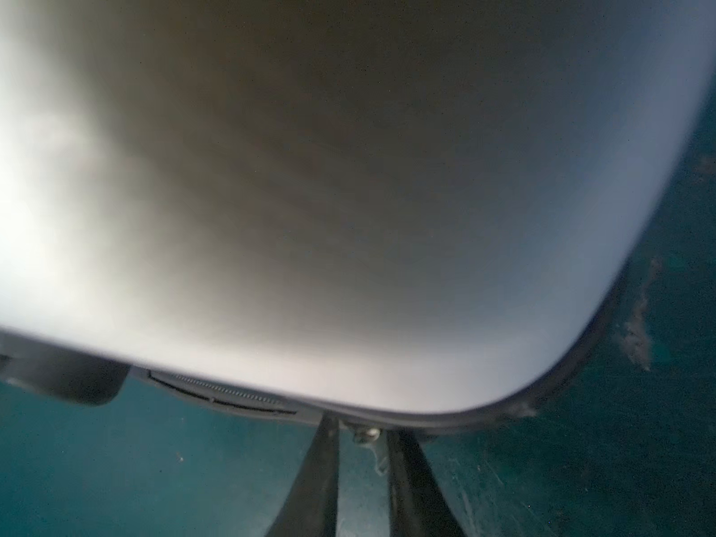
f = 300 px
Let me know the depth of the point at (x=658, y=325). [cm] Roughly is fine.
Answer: 15 centimetres
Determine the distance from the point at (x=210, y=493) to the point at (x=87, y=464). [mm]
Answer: 155 millimetres
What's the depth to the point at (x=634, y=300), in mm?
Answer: 159 millimetres
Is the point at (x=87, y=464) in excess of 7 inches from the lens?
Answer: yes
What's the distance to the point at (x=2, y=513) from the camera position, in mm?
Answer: 307 millimetres
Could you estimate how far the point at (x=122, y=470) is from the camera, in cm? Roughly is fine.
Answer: 26 centimetres
